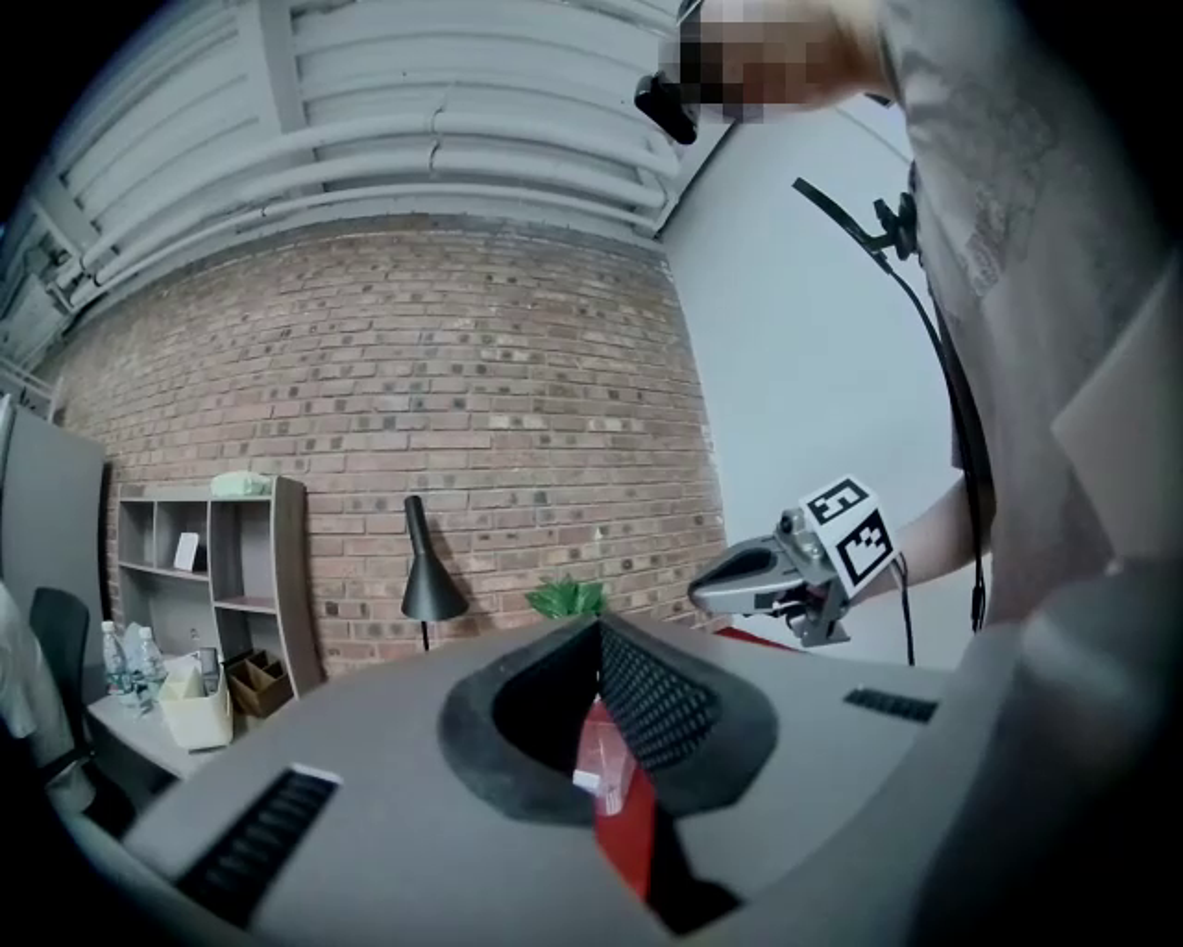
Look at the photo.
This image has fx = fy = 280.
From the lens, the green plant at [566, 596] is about 67.7 centimeters away.
